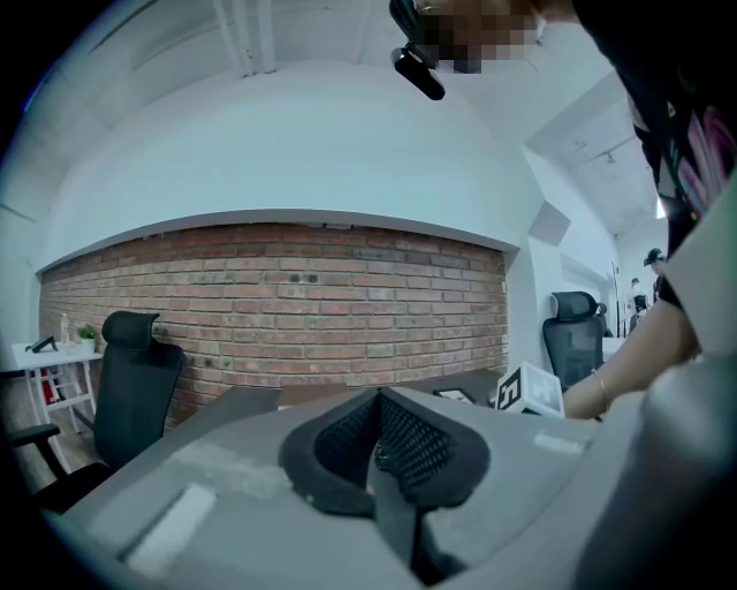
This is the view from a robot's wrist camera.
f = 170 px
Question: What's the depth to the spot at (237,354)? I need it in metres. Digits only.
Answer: 0.572

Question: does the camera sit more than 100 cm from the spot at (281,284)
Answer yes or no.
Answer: No

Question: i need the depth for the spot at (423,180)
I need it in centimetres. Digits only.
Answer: 66.6

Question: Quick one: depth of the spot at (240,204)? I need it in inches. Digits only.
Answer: 19.6

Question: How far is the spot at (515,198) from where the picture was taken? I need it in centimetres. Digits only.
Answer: 77.0

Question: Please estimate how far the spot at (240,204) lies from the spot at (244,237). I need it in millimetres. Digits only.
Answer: 159

